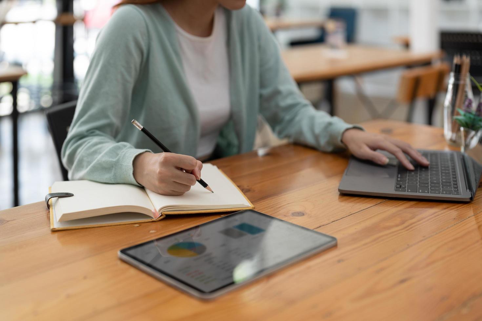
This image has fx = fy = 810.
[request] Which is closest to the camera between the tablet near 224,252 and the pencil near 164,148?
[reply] the tablet
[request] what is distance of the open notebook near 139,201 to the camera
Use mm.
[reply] roughly 1086 mm
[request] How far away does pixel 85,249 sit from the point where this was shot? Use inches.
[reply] roughly 38.8 in
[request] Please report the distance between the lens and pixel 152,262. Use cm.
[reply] roughly 93.7 cm
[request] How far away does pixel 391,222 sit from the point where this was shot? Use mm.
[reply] roughly 1064 mm
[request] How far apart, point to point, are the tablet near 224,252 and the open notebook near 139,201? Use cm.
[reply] roughly 18.3 cm
